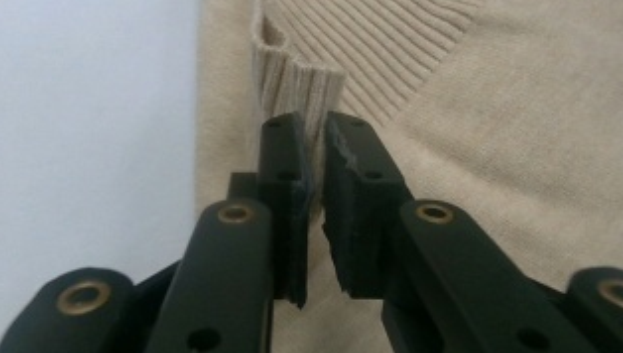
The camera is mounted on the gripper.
How far off is the spot at pixel (90, 76) from whoever took this picture (meters)? 0.188 m
Distance from camera: which is greater, the spot at pixel (471, 250) or the spot at pixel (104, 98)? the spot at pixel (104, 98)
Which is the closer of the two, the spot at pixel (169, 26) or the spot at pixel (82, 219)? the spot at pixel (82, 219)
camera to the spot at pixel (493, 211) distance pls
Report lengths in meters. 0.165 m
